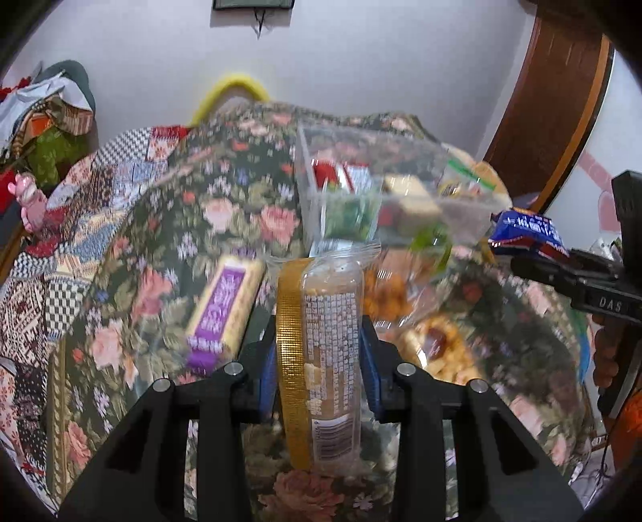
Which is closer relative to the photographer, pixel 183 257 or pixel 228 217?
pixel 183 257

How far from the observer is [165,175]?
32.3 centimetres

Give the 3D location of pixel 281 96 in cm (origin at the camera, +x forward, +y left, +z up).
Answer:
(116.7, 22.9, 92.2)

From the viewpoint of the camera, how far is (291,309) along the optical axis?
96mm

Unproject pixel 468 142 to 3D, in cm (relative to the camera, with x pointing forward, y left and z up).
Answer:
(175.9, -131.6, 105.4)

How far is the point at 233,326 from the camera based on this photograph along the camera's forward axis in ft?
0.568

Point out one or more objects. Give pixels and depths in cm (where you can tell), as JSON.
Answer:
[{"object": "nut cake", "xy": [437, 345], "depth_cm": 15.7}, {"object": "purple-labelled bar", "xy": [225, 309], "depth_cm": 18.0}, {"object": "bin", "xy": [309, 201]}, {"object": "flowered cloth", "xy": [193, 225], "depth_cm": 24.1}]

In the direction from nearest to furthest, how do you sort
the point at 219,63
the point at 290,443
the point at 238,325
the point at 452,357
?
1. the point at 290,443
2. the point at 452,357
3. the point at 238,325
4. the point at 219,63

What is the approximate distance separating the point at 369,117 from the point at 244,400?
74.8cm

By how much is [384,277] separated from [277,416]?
5.18 inches

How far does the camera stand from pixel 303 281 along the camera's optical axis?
9.7 cm

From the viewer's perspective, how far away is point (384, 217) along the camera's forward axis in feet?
0.758

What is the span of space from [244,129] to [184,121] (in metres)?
1.070

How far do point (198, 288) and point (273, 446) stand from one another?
0.153 metres

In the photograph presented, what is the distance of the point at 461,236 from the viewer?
28.0 centimetres

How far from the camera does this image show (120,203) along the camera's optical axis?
53.1 centimetres

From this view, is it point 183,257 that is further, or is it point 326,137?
point 326,137

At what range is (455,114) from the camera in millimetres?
1498
